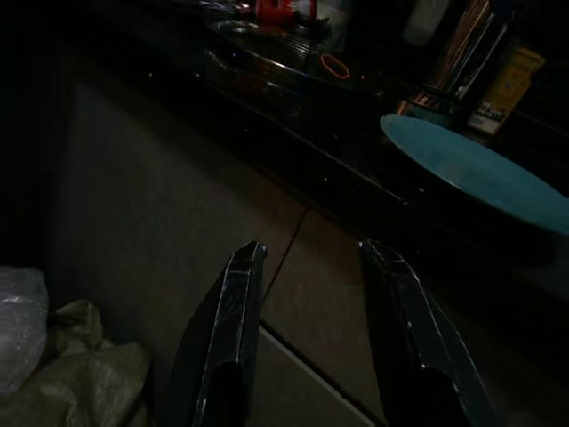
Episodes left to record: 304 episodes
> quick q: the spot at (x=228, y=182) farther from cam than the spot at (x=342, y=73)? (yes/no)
no
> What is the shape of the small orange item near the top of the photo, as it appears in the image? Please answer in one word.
Oval
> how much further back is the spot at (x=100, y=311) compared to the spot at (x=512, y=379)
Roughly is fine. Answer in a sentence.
The range offset of the spot at (x=100, y=311) beyond the spot at (x=512, y=379) is 0.33 metres.
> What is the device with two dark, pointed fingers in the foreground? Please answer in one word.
Gripper
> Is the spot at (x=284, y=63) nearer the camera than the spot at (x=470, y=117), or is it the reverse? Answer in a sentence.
In the depth comparison of the spot at (x=284, y=63) and the spot at (x=470, y=117), the closer one is the spot at (x=284, y=63).
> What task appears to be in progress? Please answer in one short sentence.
A device appears to be approaching a dark, cluttered counter, possibly to handle an item on it.
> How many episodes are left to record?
304 episodes
